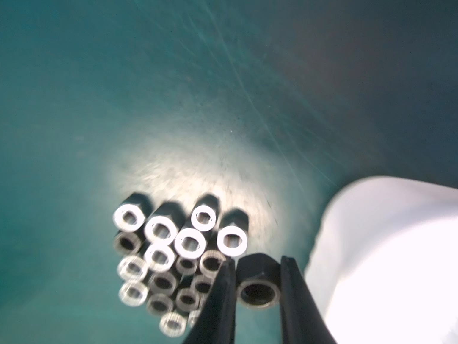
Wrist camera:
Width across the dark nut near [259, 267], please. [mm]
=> 18 millimeters
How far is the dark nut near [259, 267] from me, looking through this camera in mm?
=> 83 millimeters
